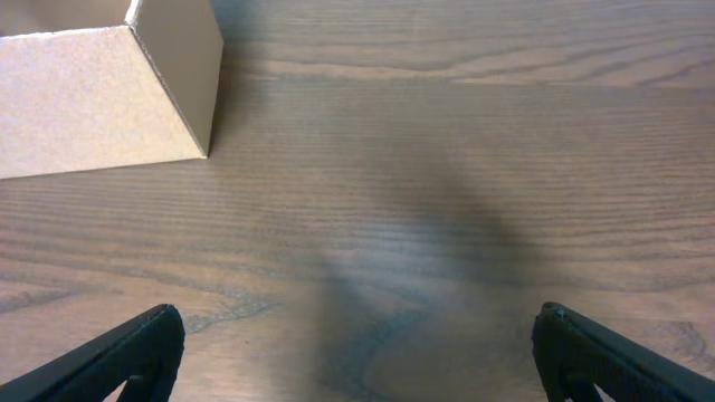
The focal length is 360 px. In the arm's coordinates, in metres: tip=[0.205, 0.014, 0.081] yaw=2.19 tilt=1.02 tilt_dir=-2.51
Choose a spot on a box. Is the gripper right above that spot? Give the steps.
Box: pixel (110, 61)
Spot straight below the gripper: (360, 382)
Error right in the image ≈ -0.123 m
Error up in the image ≈ 0.133 m
Image right, in the arm's axes = (cos(yaw), sin(yaw)) = (cos(2.19), sin(2.19)) = (-0.580, 0.814)
Image up, in the arm's axes = (-sin(yaw), cos(yaw)) = (-0.814, -0.580)
Move = error right × image right + error up × image up = -0.123 × (-0.580, 0.814) + 0.133 × (-0.814, -0.580) = (-0.037, -0.177) m
New position = tip + move = (0.205, 0.014) + (-0.037, -0.177) = (0.168, -0.163) m
Length of the move = √((-0.037)² + (-0.177)²) = 0.181 m
Lined up (within 0.02 m)? 0.181 ≥ 0.02, so no
